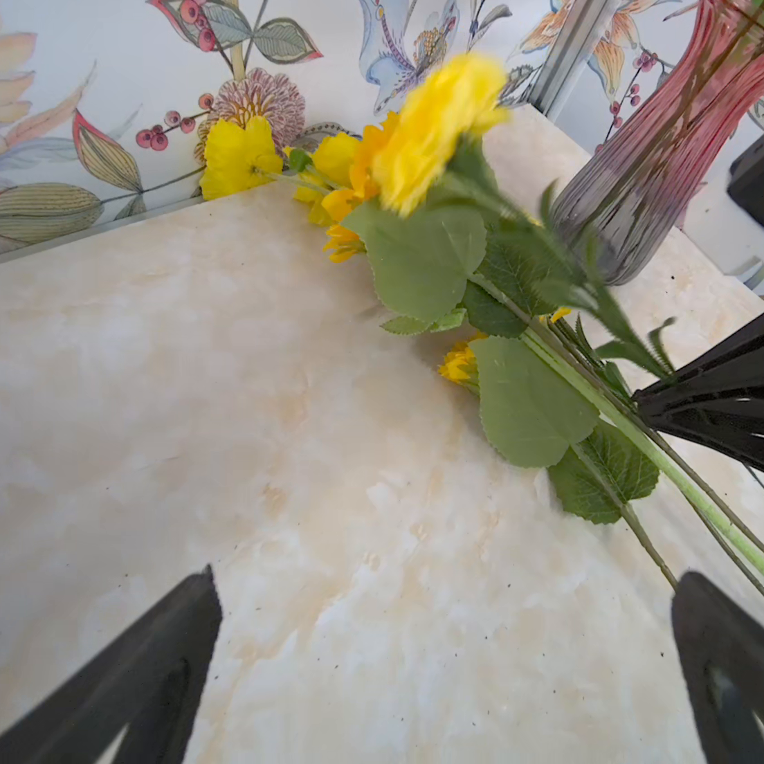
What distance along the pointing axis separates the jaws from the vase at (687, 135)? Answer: 313 millimeters
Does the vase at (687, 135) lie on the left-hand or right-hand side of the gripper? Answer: right
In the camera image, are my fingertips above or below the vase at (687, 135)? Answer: below
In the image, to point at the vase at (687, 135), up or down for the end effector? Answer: up
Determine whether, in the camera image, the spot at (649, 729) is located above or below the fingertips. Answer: below
